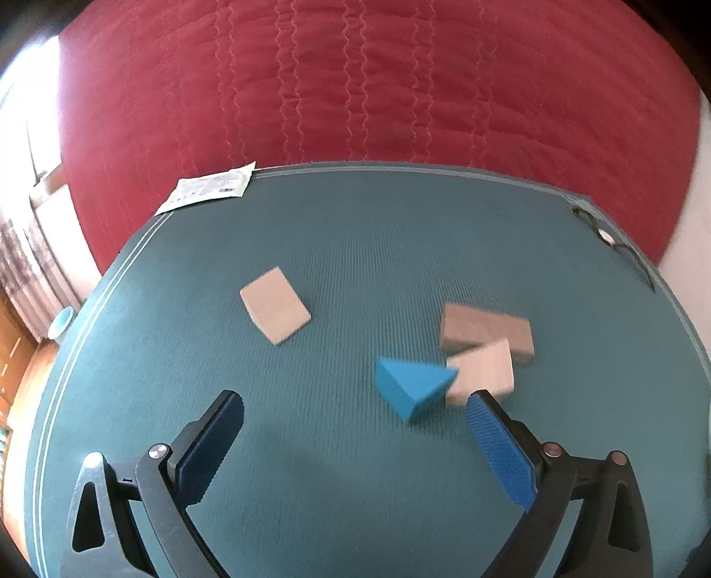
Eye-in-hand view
Is the point at (232,534) in front of the point at (371,210), as seen from the camera?

Yes.

depth of the red quilt at (378,80)

0.293 metres.

Is the blue wedge block at (411,385) nearer the camera than the darker wooden block at (489,331), or is it the reverse?

The blue wedge block.

does the paper leaflet at (207,191) sit closer to the lens than the pale wooden block at (482,371) does

No.

How far back from the lens is the point at (203,347)?

0.161 metres.

The point at (446,188) is how far from the camera?

0.314 metres.

which of the point at (446,306) and the point at (325,189) does the camera see from farther away

The point at (325,189).

what's the real distance the darker wooden block at (489,331) to the paper leaflet at (207,191)

0.377 metres.

